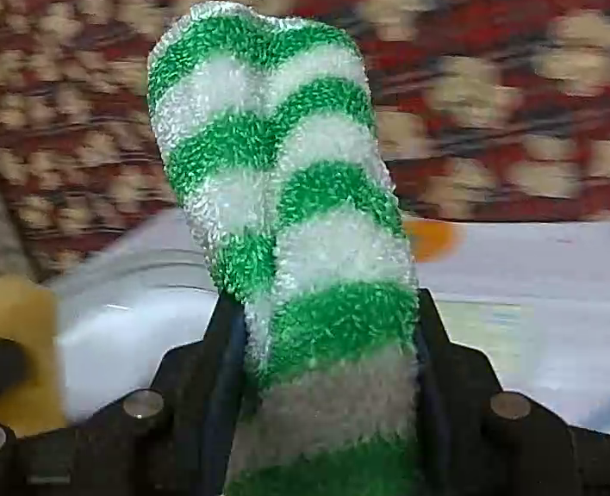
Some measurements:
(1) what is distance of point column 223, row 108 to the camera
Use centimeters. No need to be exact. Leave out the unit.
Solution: 12
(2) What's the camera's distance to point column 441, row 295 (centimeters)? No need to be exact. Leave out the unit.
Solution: 45
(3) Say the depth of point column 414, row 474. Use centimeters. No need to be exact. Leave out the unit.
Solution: 9
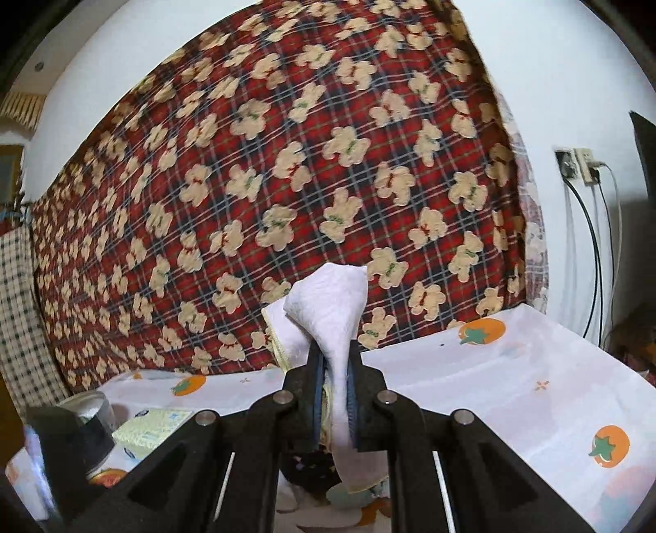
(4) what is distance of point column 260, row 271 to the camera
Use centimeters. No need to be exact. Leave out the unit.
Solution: 42
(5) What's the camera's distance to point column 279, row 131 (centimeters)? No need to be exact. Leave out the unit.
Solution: 36
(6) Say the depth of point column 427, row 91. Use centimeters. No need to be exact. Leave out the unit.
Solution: 33
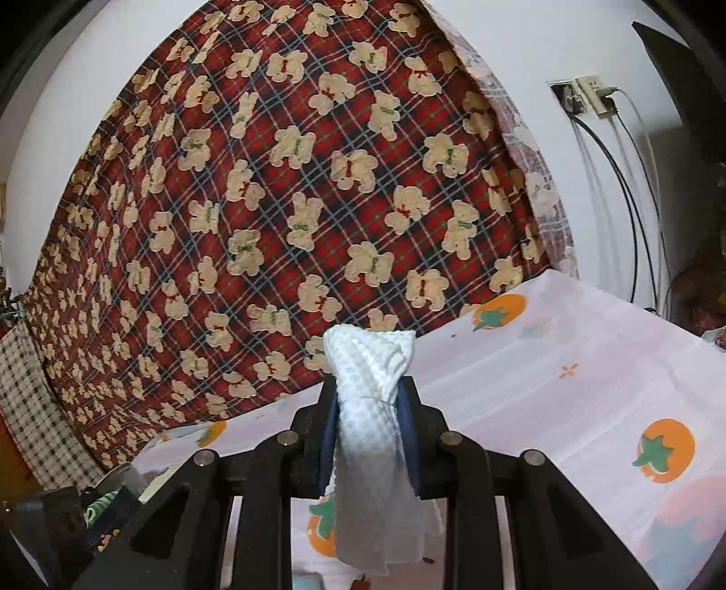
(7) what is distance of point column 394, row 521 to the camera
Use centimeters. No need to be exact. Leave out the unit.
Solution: 7
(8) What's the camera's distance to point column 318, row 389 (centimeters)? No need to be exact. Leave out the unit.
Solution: 46
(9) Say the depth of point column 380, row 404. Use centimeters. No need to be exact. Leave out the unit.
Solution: 10
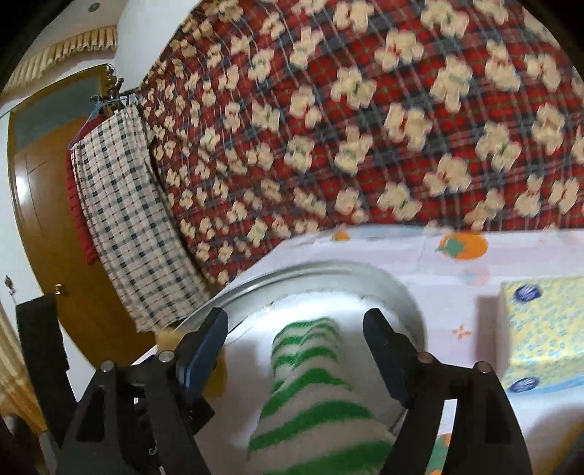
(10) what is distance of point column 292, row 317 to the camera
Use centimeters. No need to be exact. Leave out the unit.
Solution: 28
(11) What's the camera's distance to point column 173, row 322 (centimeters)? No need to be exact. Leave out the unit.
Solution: 90
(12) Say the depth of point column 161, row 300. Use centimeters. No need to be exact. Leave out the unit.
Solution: 83
